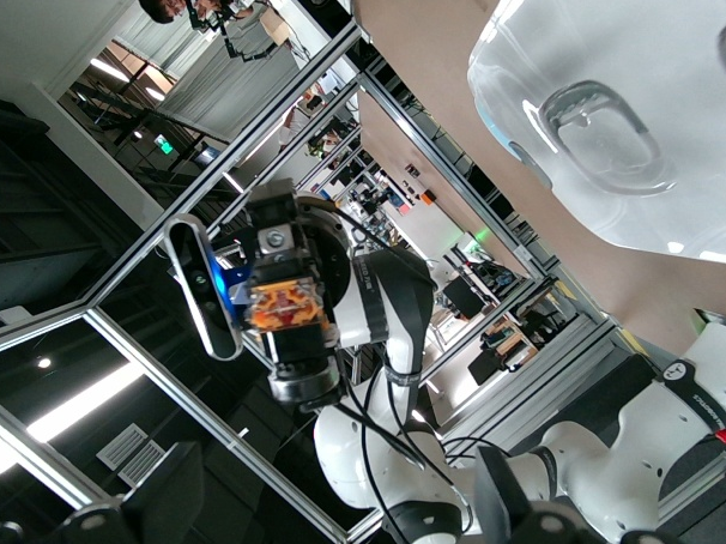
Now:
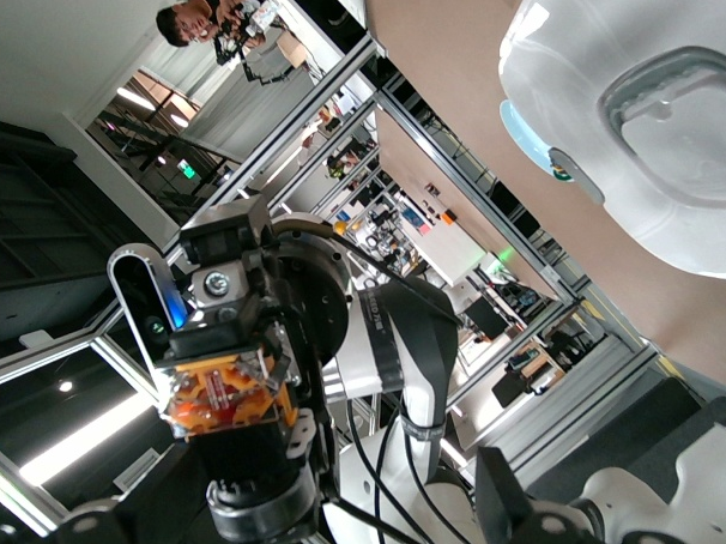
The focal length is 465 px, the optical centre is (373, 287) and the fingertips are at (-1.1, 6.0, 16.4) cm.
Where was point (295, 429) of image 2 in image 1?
[328, 332]
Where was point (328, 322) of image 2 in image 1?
[336, 276]
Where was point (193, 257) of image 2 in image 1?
[254, 220]
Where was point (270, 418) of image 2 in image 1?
[315, 321]
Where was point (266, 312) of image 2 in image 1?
[306, 258]
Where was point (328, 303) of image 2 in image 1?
[336, 261]
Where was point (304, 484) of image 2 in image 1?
[331, 372]
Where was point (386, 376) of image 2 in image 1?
[374, 328]
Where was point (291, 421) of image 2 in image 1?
[325, 327]
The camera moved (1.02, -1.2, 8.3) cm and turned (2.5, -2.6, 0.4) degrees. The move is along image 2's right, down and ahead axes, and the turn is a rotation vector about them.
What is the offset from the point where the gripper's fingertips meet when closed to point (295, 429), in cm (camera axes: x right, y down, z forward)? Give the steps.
In image 1: (328, 332)
Lens distortion: small
Without the rotation = (328, 332) rotated by (-2.5, 2.6, -0.4) degrees = (349, 353)
Parallax in y = 353 - 429 = -76 px
Pixels from centre = 353 - 287 = 66 px
Depth = (focal length × move down - pixels from centre × move ahead) / parallax = (465 × (-1.2) - 66 × 8.3) / (-76) = (-558 - 547.8) / (-76) = -1105.8 / (-76) = 14.5 cm
Right of the camera = (x - centre x) × depth / focal length = (295 - 373) × 14.5 / 465 = -2.4 cm
Down from the camera = (y - centre y) × depth / focal length = (429 - 287) × 14.5 / 465 = 4.4 cm
Offset = (right, down, depth) - fingertips = (-2.4, 4.4, 14.5) - (-1.1, 6.0, 16.4) = (-1.3, -1.6, -1.9) cm
If I closed now, would that point be between the fingertips? maybe
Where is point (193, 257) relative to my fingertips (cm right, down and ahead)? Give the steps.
In image 1: (254, 220)
Lens distortion: small
Without the rotation = (254, 220) rotated by (-2.5, 2.6, -0.4) degrees = (276, 242)
Parallax in x = 276 - 193 = 83 px
Pixels from centre = 276 - 373 = -97 px
Depth = (focal length × move right - pixels from centre × move ahead) / parallax = (465 × 1.02 - (-97) × 8.3) / 83 = (474.3 - (-805.1)) / 83 = 1279.4 / 83 = 15.4 cm
Right of the camera = (x - centre x) × depth / focal length = (193 - 373) × 15.4 / 465 = -6.0 cm
Down from the camera = (y - centre y) × depth / focal length = (257 - 287) × 15.4 / 465 = -1.0 cm
Offset = (right, down, depth) - fingertips = (-6.0, -1.0, 15.4) - (-1.1, 6.0, 16.4) = (-4.9, -7.0, -1.0) cm
If I closed now, would that point be between the fingertips? no
